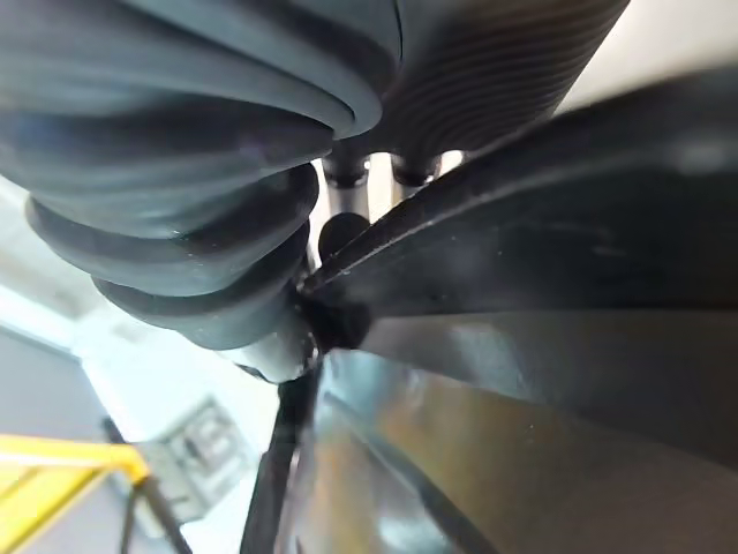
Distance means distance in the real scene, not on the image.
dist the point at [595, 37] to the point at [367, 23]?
around 42 millimeters
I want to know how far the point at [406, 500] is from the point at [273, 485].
around 51 millimeters
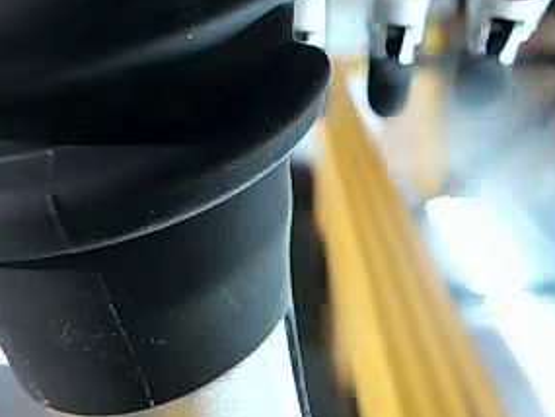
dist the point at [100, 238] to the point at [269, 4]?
around 30 millimeters
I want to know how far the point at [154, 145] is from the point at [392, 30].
around 96 millimeters
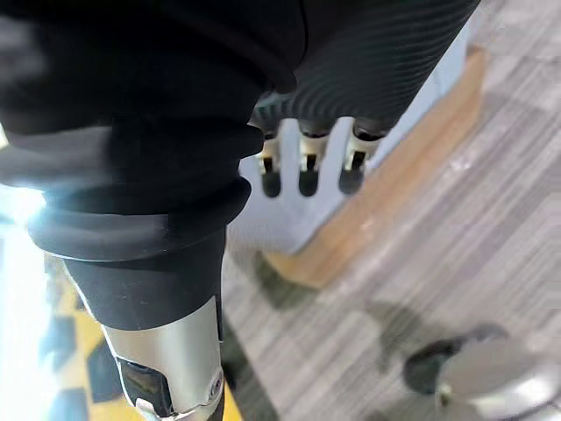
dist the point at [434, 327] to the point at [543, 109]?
around 469 millimeters
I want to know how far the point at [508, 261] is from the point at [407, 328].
around 214 millimeters
